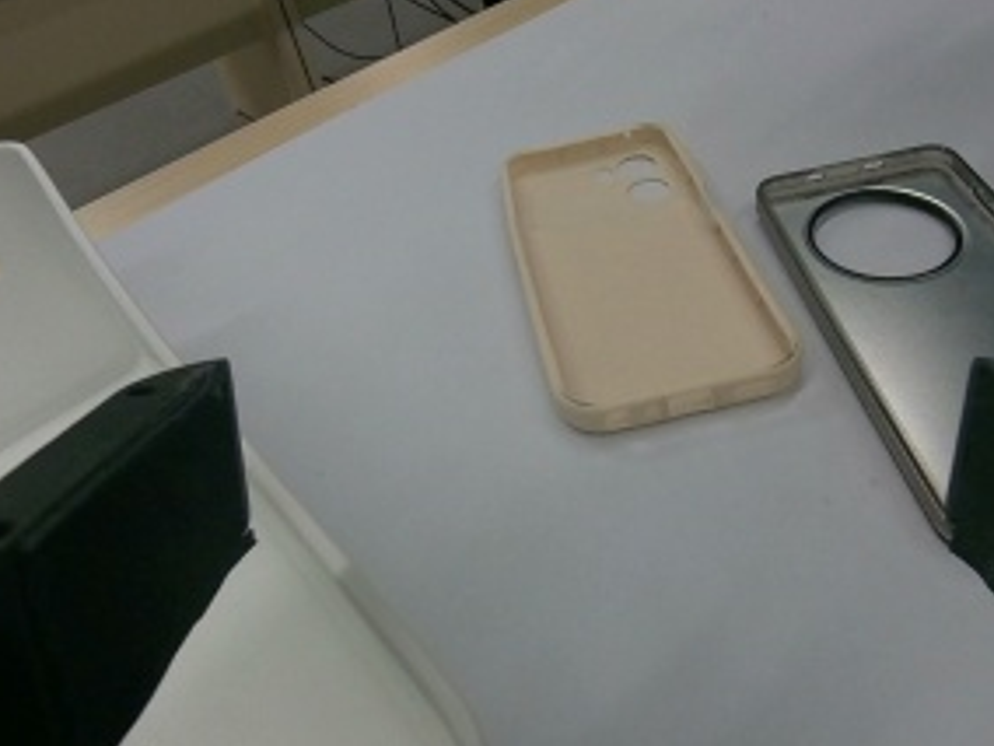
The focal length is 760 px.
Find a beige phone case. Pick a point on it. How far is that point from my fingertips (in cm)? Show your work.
Where the fingertips would meet: pixel (598, 383), depth ≈ 11.4 cm
Beige phone case: pixel (666, 341), depth ≈ 26.6 cm
Ahead = object depth − fingertip depth = 26.6 − 11.4 = 15.2 cm
Right of the fingertips ≈ 3.7 cm
Down from the fingertips ≈ -0.5 cm
Distance = √(ahead² + right² + down²) = √(15.2² + 3.7² + (-0.5)²) = 15.7 cm
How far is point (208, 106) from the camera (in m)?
2.22
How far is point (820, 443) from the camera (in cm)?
22.5
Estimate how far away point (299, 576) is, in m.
0.22
